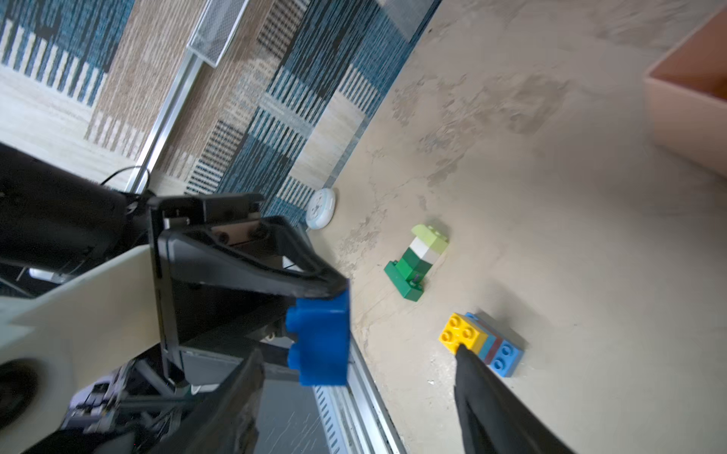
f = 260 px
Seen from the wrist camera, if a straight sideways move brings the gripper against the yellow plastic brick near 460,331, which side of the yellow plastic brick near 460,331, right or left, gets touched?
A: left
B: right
A
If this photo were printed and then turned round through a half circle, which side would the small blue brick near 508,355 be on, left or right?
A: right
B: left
B
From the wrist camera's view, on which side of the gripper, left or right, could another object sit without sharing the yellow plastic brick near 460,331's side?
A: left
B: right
A
